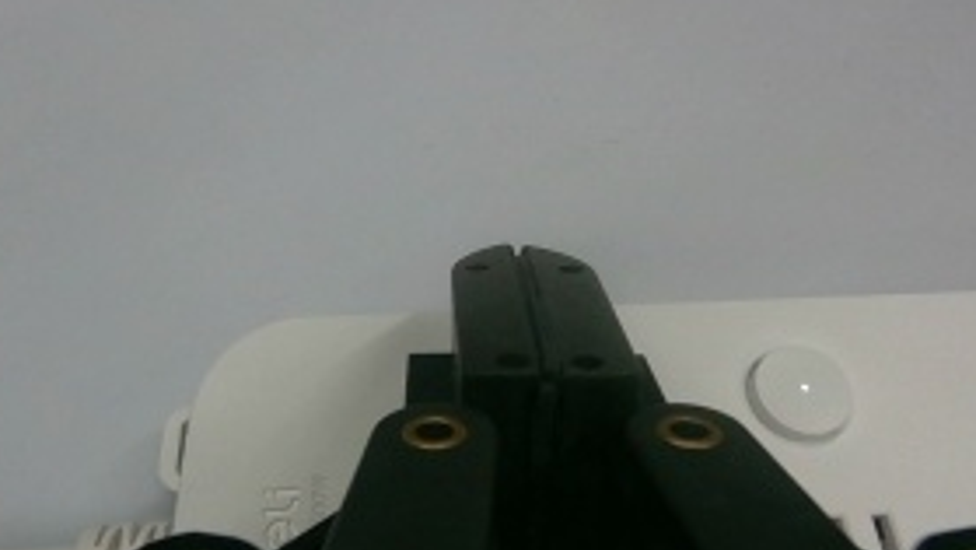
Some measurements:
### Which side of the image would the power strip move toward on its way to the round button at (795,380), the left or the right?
left

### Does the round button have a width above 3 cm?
no

